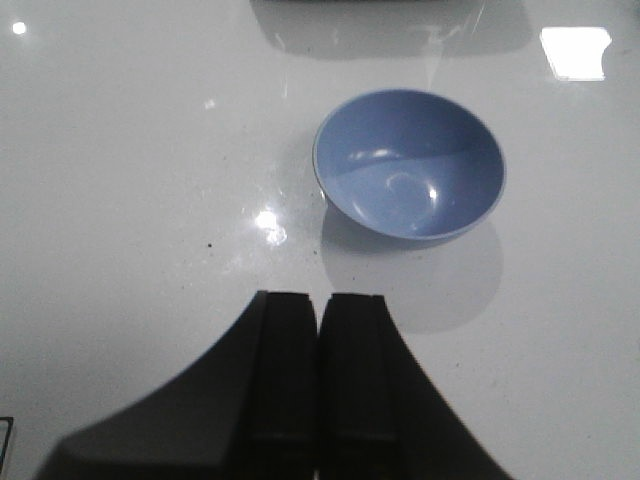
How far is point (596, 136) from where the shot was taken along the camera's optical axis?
0.431 metres

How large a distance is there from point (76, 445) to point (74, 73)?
1.537 ft

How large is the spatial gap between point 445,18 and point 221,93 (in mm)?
248

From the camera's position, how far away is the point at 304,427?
0.074 metres

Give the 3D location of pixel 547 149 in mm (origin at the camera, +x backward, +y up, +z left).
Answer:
(-422, 58, -193)

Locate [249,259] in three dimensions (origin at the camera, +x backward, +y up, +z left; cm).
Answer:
(-35.9, -3.1, 5.2)

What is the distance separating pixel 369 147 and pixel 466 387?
0.634ft

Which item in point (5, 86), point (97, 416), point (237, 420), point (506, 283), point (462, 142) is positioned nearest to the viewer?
point (237, 420)

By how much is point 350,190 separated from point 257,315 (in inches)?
11.55

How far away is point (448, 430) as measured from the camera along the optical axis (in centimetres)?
7.2

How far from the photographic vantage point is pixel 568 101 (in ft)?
1.482

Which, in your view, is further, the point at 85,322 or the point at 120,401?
the point at 85,322

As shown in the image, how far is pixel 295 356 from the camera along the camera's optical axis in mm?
90

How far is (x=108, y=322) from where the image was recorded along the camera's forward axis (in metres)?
0.332

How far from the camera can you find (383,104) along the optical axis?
15.06 inches

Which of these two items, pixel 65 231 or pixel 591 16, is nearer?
pixel 65 231

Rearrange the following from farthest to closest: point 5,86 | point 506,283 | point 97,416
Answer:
point 5,86, point 506,283, point 97,416

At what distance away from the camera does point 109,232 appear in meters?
0.368

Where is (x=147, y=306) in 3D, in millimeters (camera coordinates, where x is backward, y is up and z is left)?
(-338, -61, 119)

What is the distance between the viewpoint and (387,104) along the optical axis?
1.257 ft

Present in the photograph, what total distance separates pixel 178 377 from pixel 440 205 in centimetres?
32.7

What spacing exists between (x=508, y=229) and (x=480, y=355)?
10.5 centimetres

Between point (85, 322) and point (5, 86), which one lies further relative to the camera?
point (5, 86)
